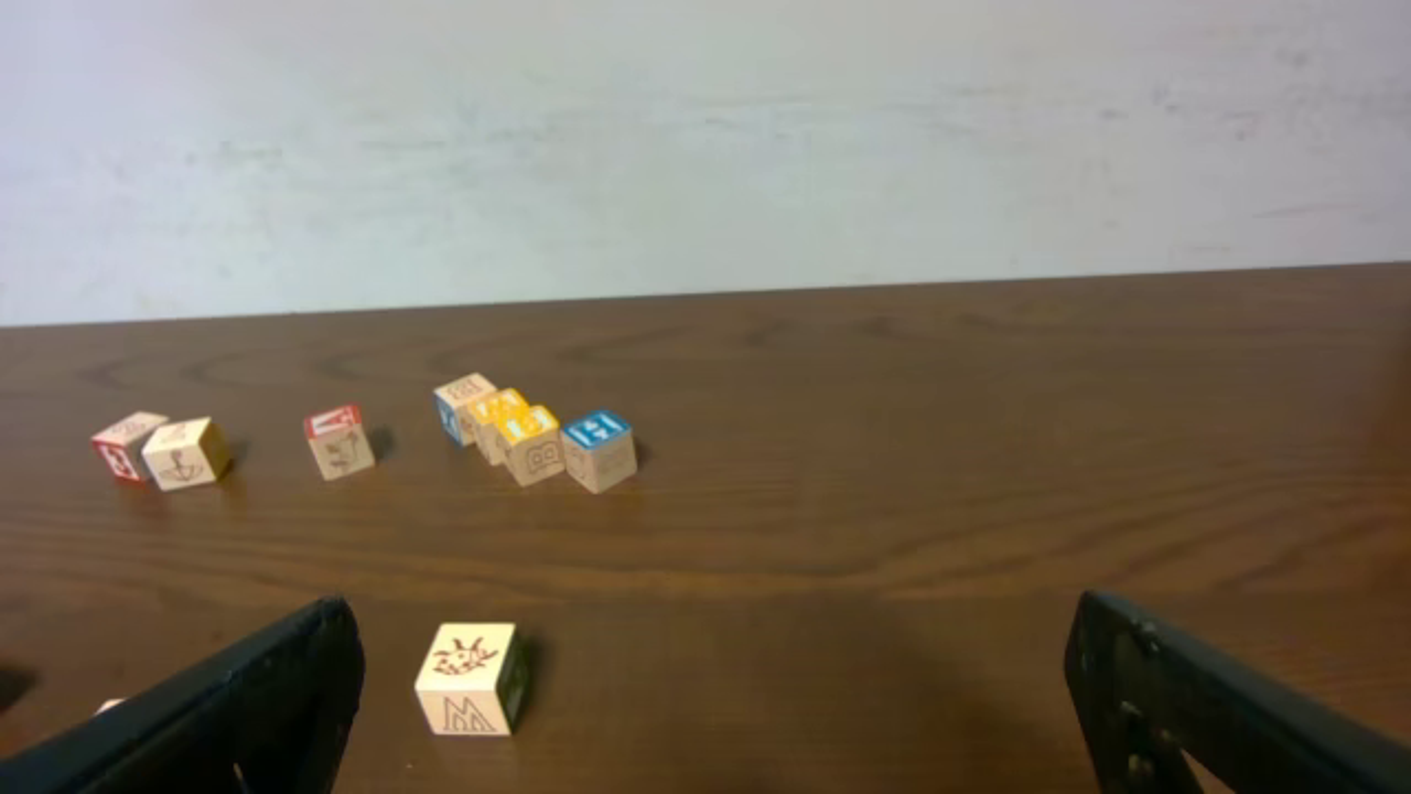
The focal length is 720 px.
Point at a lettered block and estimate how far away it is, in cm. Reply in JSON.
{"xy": [120, 442], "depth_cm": 41.5}
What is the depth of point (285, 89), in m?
0.538
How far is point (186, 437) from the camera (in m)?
0.412
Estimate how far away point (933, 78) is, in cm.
50.9
